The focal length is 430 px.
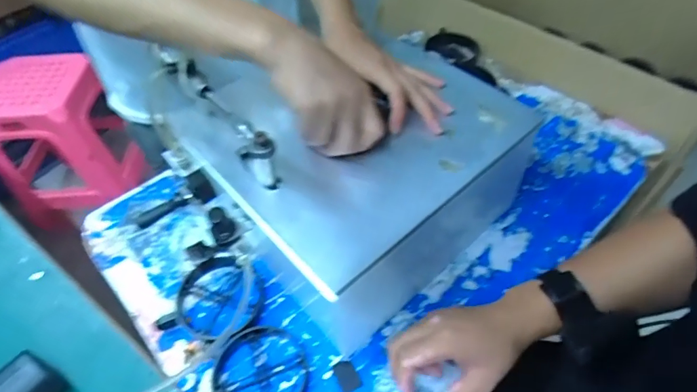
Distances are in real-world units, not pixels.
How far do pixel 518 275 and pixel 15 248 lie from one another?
2.115 ft

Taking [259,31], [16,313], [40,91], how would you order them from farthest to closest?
[40,91], [16,313], [259,31]

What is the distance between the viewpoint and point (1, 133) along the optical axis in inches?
50.43

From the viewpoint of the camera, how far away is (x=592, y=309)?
41.8 cm

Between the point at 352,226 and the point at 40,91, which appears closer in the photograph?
the point at 352,226

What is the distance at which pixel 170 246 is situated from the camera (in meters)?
0.585

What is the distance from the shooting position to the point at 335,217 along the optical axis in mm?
387

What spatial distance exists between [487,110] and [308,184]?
0.214m

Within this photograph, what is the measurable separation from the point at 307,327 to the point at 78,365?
0.245 meters

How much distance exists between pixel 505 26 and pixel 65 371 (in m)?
0.846

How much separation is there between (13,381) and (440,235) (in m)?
0.469

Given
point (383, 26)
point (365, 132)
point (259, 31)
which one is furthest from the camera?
point (383, 26)

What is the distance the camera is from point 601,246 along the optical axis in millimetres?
445

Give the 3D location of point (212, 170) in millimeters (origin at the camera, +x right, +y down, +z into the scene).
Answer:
(-145, -28, 465)

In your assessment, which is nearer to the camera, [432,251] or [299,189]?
[299,189]

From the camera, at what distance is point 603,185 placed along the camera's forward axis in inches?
23.31

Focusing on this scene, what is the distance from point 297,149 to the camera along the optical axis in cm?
44.6

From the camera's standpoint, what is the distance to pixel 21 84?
1.350 meters

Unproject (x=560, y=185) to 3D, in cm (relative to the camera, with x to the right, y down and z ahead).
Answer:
(29.9, -1.5, 60.4)

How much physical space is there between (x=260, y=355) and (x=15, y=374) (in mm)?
229

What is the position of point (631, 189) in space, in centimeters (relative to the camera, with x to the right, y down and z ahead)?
(38.6, -0.8, 58.2)

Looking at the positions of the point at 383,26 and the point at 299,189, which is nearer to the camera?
the point at 299,189

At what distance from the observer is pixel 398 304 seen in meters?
0.508
